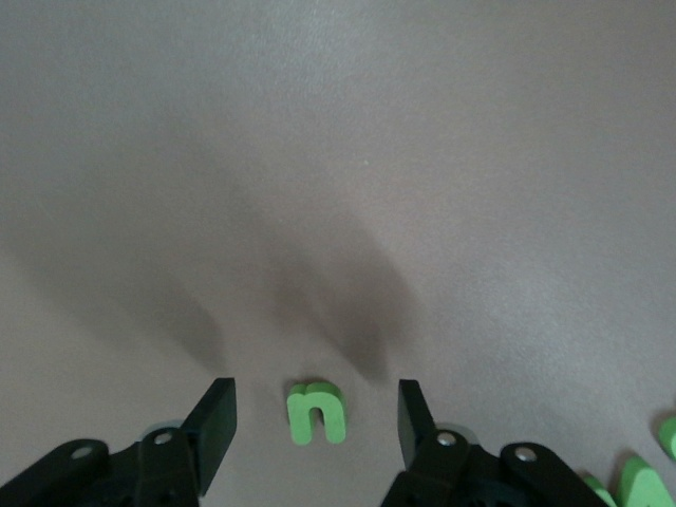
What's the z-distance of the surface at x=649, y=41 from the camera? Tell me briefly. The surface at x=649, y=41 is at a depth of 144 millimeters.
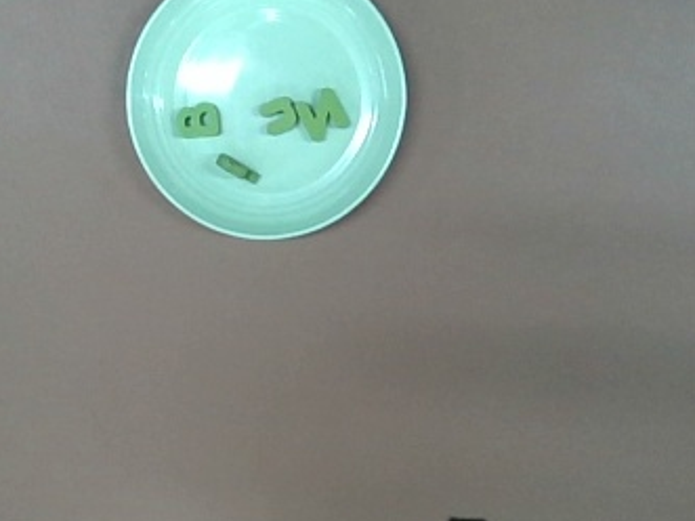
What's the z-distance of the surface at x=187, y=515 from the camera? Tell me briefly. The surface at x=187, y=515 is at a depth of 651 millimeters.
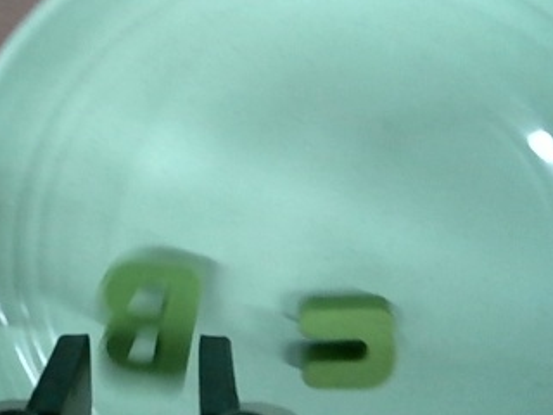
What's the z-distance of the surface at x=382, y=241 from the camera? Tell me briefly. The surface at x=382, y=241 is at a depth of 180 millimeters.
